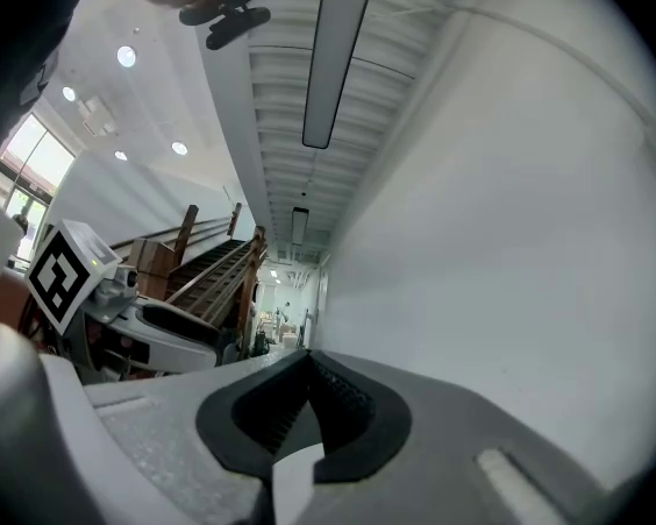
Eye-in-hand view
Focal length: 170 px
1. which of the spot at 258,200 and the spot at 375,157 does the camera see from farther away
Format: JSON
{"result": "spot at 258,200"}
2. Depth estimate for the spot at 355,248, please. I need it in cm. Format: JSON
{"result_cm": 177}
3. I'd like the distance from the camera to the spot at 191,219. I need it in cm. Format: JSON
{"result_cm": 270}
4. Would the spot at 412,316 be farther from the viewpoint than the spot at 252,256? Format: JSON
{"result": false}
5. Camera-to-spot at 242,220 range, in cm? Format: JSON
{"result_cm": 412}
6. How far off is the spot at 242,220 from the spot at 191,219, in cm? Format: JSON
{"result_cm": 150}
